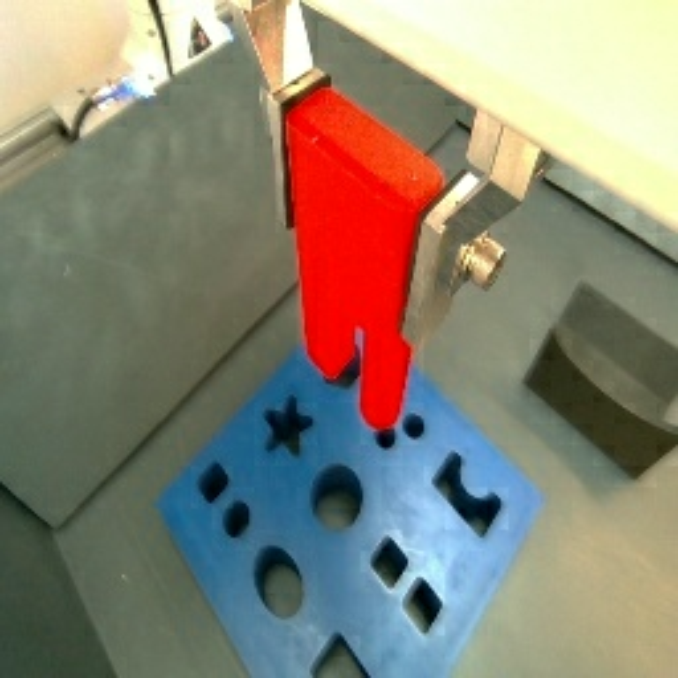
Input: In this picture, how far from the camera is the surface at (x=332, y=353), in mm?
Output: Roughly 185 mm
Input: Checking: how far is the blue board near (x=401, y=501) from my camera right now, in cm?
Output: Roughly 34.3 cm
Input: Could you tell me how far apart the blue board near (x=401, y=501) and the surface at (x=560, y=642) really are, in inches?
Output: Roughly 6.2 in
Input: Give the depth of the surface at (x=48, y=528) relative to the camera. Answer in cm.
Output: Roughly 39.2 cm
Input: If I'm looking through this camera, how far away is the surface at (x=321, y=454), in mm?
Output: Roughly 364 mm
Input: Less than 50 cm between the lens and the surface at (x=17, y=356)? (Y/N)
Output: Y
